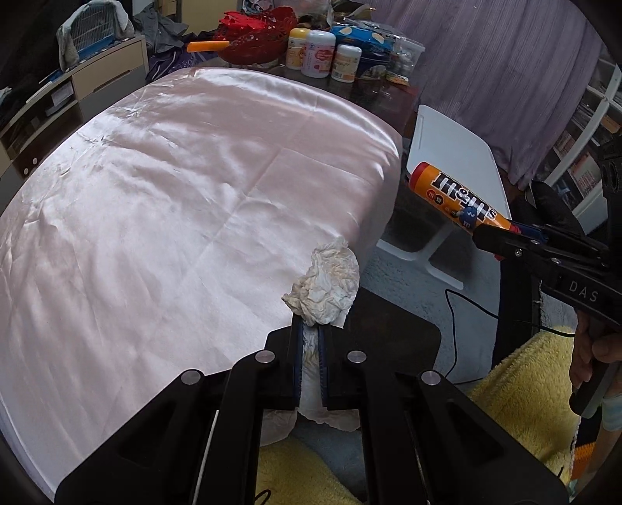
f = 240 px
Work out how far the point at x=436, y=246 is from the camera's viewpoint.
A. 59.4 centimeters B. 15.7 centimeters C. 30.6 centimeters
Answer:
A
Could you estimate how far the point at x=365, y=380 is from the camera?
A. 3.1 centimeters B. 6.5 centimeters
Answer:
B
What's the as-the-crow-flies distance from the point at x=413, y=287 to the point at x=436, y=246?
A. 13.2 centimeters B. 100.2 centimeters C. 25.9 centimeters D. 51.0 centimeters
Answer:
A
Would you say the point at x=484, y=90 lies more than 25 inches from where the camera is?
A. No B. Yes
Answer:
B
